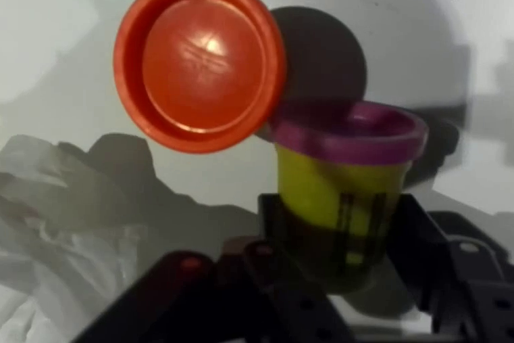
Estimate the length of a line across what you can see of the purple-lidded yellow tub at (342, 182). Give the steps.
Physical size ≈ 3.9 cm
Edges: (276, 166), (394, 211)
Size in pixels = √((394 − 276)² + (211 − 166)²) = 126 px
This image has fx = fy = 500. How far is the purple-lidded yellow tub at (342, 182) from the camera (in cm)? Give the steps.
Distance = focal length × physical size / size in pixels = 500 × 3.9 / 126 = 15.5 cm
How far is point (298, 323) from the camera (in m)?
0.09
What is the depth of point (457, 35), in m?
0.17
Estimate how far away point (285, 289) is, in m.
0.10
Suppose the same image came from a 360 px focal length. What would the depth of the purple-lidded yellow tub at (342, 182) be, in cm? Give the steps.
Distance = focal length × physical size / size in pixels = 360 × 3.9 / 126 = 11.1 cm
